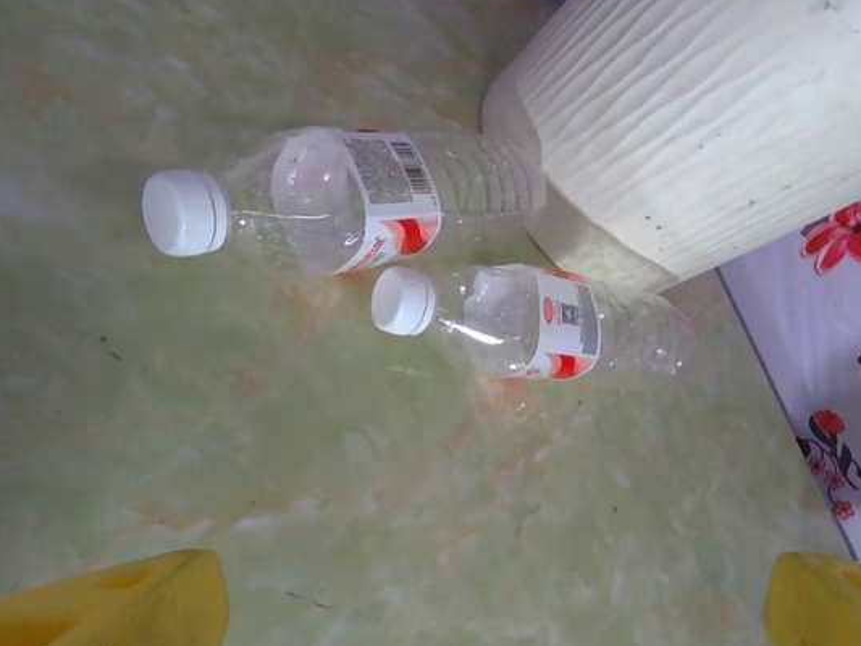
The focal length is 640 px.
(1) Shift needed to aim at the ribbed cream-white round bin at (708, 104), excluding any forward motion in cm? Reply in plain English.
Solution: The in-plane displacement between the gripper axis and the ribbed cream-white round bin amounts to 11.4 cm to the right and 1.9 cm up.
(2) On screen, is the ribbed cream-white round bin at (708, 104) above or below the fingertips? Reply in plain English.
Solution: In the picture, the ribbed cream-white round bin at (708, 104) is above the fingertips.
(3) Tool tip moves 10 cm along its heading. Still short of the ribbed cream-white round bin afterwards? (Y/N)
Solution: Y.
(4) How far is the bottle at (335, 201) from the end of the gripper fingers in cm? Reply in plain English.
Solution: The distance from the fingertips to the bottle at (335, 201) is 20.2 cm.
